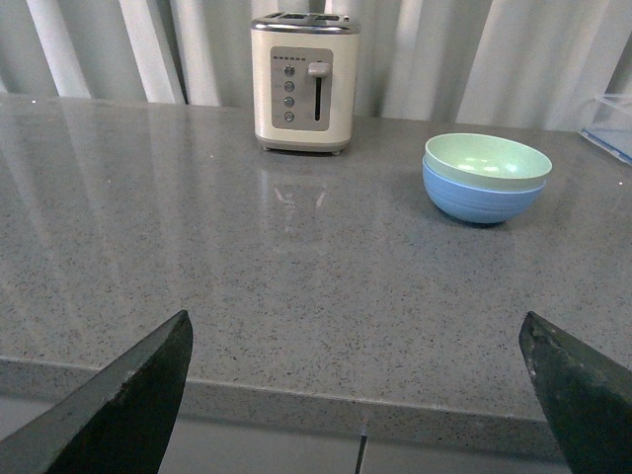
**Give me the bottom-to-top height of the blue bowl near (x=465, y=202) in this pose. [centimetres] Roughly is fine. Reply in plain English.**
It's 5 centimeters tall.

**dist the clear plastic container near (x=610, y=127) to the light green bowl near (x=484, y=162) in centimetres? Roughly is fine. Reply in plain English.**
Roughly 42 centimeters in a straight line.

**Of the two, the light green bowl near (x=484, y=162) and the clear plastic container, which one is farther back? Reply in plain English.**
The clear plastic container lies farther out.

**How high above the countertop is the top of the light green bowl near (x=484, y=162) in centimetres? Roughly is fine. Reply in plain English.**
Its top is 7 centimeters up.

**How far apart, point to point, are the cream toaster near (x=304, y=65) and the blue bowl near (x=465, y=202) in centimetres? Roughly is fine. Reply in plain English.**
29 centimeters

